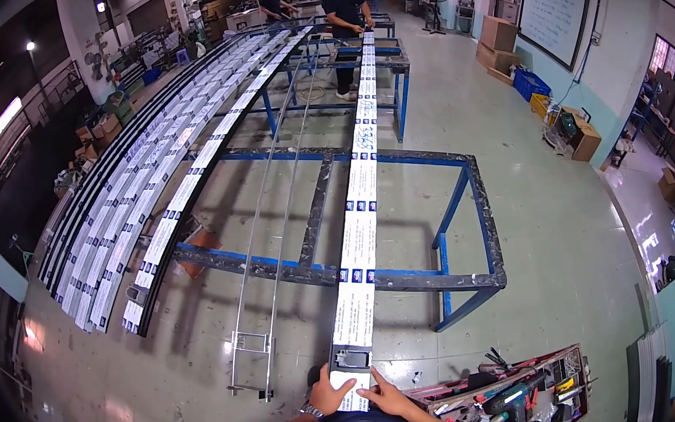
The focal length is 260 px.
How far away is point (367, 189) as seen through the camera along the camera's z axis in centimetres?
89.5

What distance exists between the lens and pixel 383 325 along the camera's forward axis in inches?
54.18

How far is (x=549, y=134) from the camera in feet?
6.886

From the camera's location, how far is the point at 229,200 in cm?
204.4

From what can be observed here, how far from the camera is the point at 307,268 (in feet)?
2.581

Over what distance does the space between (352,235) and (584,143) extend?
116.52 inches

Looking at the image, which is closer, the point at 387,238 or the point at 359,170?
the point at 359,170

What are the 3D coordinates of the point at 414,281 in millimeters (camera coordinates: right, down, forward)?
(228, 214, 727)

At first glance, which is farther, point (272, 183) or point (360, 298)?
point (272, 183)

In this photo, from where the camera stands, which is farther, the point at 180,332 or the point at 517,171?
the point at 517,171

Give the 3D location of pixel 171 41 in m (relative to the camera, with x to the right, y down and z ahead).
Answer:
(-3.938, -3.791, 4.031)

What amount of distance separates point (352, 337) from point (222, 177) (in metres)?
1.958

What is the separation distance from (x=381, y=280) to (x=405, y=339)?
0.812 meters

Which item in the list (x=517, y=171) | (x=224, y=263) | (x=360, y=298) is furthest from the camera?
(x=517, y=171)

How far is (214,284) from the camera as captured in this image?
1.601m

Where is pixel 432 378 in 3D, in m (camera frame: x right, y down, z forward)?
(0.503, 0.928, 1.124)

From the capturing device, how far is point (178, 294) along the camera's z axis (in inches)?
59.40

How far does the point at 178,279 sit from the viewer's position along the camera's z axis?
5.193 ft

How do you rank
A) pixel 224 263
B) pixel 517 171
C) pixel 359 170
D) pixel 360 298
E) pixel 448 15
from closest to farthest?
1. pixel 360 298
2. pixel 224 263
3. pixel 359 170
4. pixel 517 171
5. pixel 448 15

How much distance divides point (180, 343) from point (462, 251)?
6.524 feet

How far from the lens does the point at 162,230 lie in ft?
2.772

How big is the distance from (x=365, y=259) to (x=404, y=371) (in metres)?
0.918

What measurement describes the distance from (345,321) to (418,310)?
0.931m
